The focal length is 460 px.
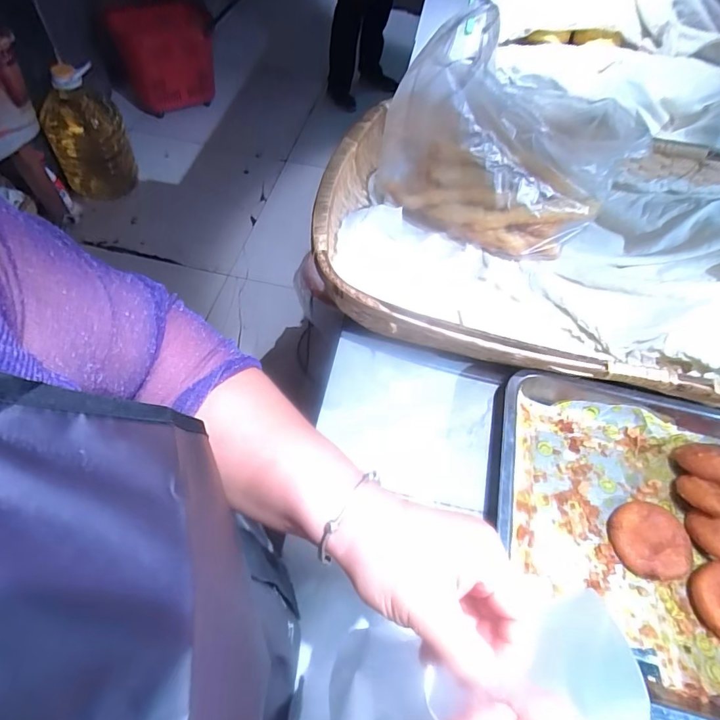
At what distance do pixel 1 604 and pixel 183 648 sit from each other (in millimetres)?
63

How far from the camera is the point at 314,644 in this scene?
0.462 meters

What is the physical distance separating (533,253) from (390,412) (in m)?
0.352

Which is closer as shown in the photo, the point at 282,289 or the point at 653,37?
the point at 653,37

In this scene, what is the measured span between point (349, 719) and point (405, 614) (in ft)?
0.470

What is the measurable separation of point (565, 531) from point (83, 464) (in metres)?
0.523

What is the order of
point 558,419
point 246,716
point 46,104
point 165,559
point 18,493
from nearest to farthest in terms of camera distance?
point 18,493 < point 165,559 < point 246,716 < point 558,419 < point 46,104

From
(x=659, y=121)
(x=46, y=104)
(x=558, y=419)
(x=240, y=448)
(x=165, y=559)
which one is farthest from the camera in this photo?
(x=46, y=104)

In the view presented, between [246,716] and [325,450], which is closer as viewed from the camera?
[246,716]

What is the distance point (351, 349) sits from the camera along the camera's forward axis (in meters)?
0.663

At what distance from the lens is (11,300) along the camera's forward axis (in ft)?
0.601

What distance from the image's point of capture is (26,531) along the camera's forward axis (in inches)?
5.33

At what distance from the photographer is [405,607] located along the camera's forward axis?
241 millimetres

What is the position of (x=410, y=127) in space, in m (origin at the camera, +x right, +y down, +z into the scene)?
(0.076, -0.351, 0.687)

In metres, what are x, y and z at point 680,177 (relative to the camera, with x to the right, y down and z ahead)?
(0.558, -0.317, 0.792)

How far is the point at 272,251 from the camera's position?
80.60 inches

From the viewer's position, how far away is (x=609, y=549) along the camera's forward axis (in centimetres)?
51.6

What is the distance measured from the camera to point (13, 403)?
0.151 m

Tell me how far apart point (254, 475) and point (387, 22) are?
277.7cm

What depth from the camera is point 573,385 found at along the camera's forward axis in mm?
593

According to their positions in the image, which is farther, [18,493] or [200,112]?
[200,112]

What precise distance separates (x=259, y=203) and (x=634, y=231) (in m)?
1.776

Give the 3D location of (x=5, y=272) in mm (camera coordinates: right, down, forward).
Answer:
(-143, -35, 183)
